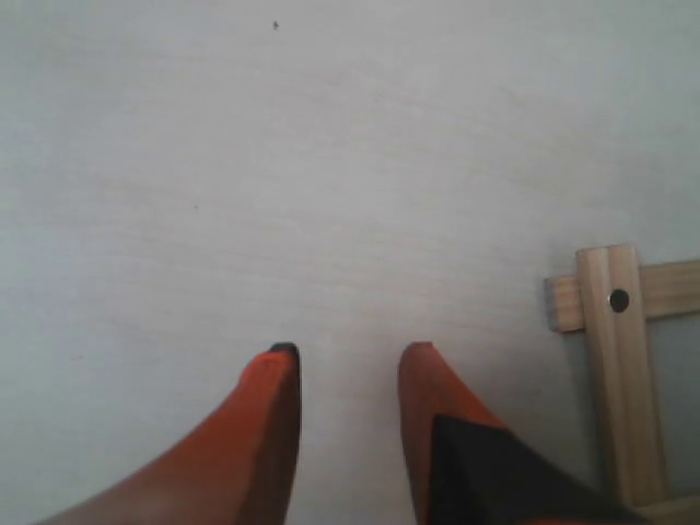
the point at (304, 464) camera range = 16.1 cm
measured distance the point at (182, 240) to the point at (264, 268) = 2.6 cm
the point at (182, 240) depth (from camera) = 16.1 cm
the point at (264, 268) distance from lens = 16.4 cm
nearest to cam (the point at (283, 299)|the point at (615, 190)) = The point at (283, 299)
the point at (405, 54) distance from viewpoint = 18.0 cm
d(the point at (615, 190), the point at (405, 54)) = 8.8 cm
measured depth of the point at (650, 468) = 17.3 cm
